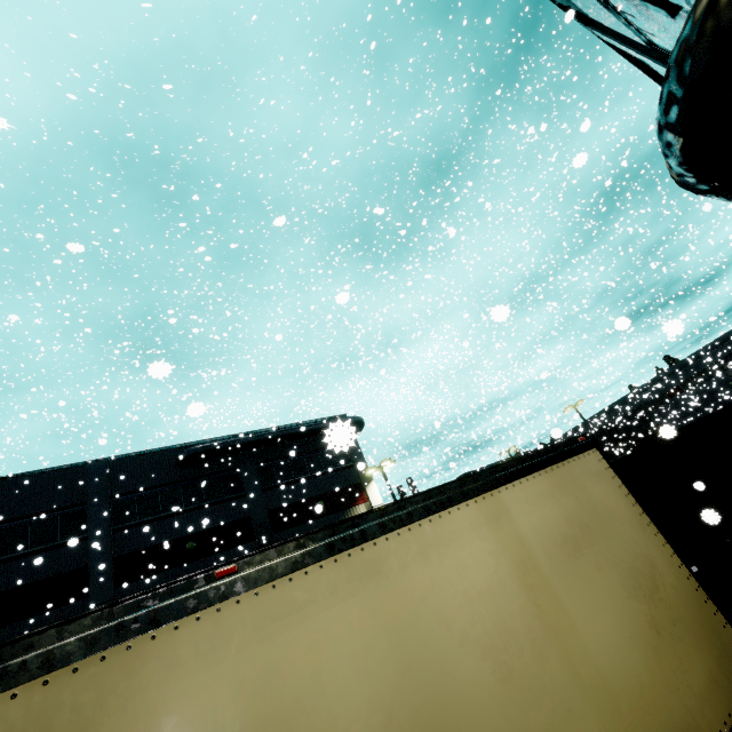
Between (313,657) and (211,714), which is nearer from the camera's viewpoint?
(211,714)

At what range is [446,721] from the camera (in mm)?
2438

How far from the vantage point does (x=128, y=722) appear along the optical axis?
1.91m

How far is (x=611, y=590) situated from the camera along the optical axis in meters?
3.59

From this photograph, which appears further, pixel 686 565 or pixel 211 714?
pixel 686 565

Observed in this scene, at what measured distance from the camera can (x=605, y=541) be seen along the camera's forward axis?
156 inches

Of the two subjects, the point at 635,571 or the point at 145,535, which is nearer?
the point at 635,571

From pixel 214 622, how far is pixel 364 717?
1107mm

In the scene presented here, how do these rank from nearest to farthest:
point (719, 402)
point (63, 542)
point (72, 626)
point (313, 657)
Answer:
point (72, 626), point (313, 657), point (63, 542), point (719, 402)

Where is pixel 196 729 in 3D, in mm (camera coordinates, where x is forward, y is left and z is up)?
(1984, 921, -1969)

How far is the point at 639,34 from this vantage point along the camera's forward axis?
10.1 meters

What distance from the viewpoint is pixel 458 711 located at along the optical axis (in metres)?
2.49

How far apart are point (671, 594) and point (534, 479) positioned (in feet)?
5.81

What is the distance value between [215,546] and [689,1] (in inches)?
998

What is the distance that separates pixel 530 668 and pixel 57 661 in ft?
10.3

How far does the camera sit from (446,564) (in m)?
3.10

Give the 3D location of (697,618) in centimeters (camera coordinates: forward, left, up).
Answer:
(380, -344, -262)

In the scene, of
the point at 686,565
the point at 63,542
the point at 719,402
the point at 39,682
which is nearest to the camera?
the point at 39,682

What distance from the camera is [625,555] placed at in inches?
155

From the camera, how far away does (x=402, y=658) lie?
2559 mm

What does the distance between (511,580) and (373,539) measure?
1354mm

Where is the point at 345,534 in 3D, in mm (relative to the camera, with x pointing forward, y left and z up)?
(2916, 159, -1344)

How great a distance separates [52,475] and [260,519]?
1145 centimetres
